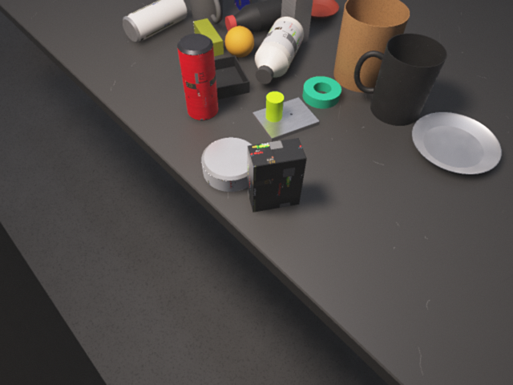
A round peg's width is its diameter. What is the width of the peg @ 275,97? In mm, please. 28
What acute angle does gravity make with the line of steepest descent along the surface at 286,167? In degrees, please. 0
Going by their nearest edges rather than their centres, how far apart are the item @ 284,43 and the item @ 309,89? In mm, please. 42
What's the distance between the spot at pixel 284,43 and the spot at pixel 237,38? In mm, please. 94
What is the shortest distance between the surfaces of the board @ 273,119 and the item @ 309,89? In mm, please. 10
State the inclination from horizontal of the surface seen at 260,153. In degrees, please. 0
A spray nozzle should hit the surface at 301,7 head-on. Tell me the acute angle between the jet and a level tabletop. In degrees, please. 0
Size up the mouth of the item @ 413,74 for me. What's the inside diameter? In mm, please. 88
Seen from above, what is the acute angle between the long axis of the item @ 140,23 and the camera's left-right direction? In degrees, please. 49
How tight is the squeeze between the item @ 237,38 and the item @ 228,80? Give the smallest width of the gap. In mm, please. 11
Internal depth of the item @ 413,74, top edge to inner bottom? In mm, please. 111
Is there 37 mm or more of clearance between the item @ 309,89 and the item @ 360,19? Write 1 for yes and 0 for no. 0
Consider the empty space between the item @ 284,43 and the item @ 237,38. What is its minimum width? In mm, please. 20
